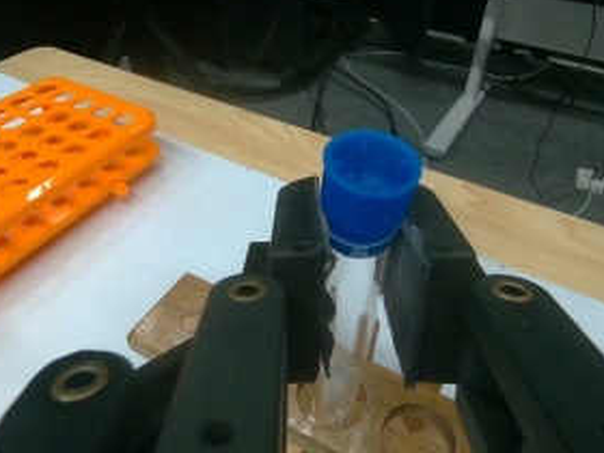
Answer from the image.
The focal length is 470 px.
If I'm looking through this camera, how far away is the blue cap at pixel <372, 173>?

About 0.085 m

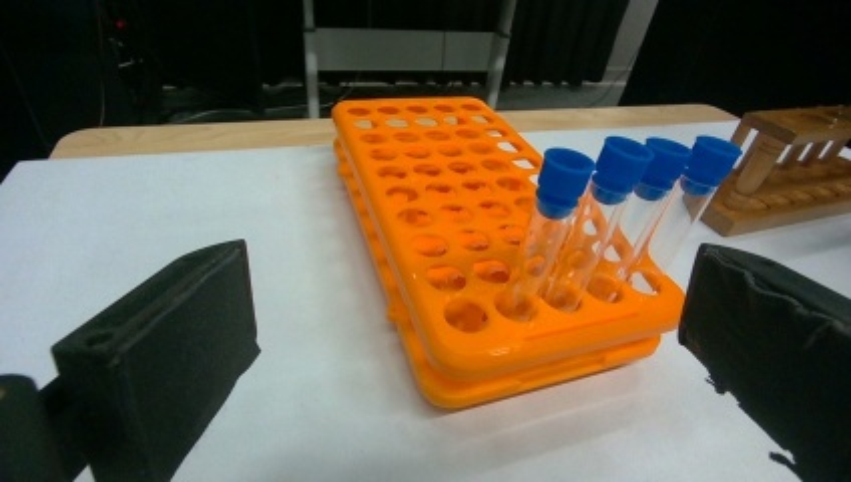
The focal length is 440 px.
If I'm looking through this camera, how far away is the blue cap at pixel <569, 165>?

About 0.142 m

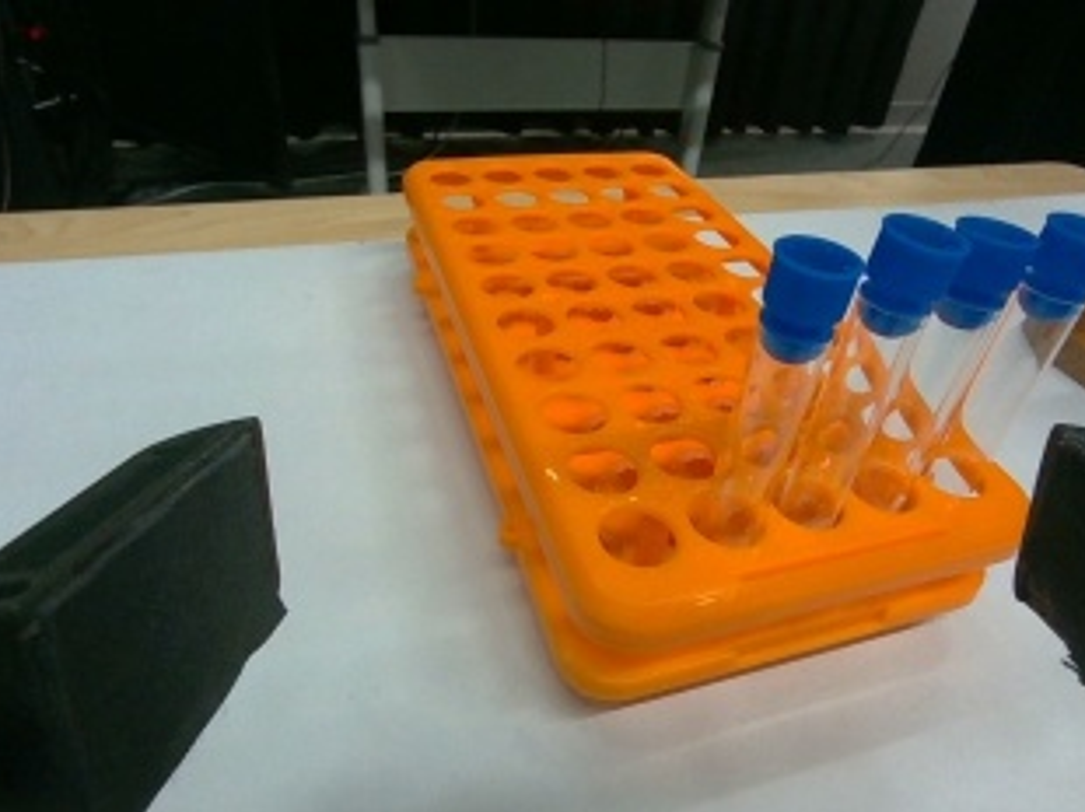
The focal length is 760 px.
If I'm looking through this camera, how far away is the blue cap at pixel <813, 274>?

About 0.130 m

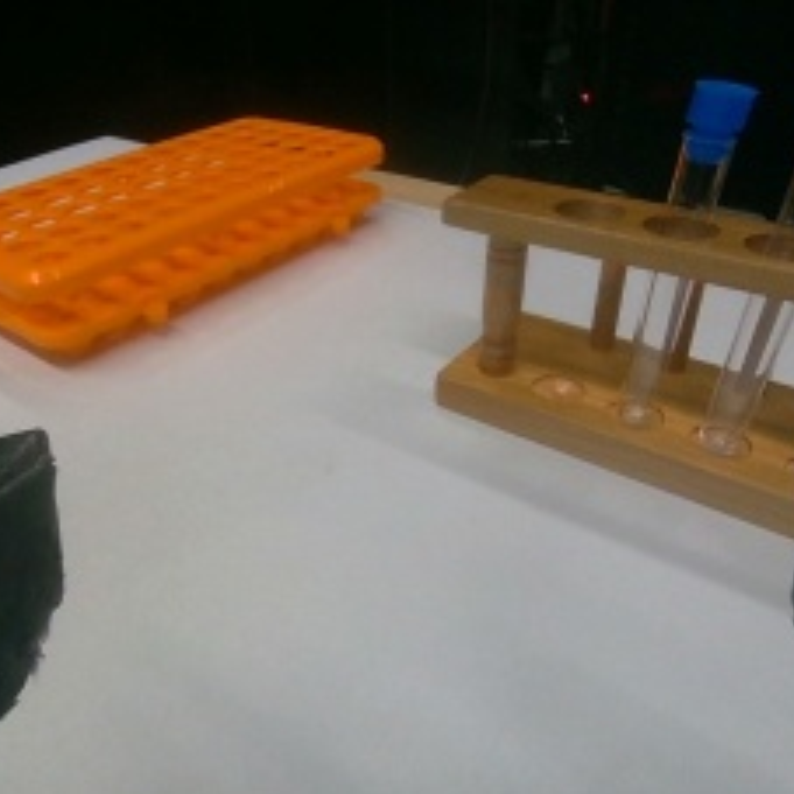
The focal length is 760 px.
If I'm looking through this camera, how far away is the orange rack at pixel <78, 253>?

About 0.337 m

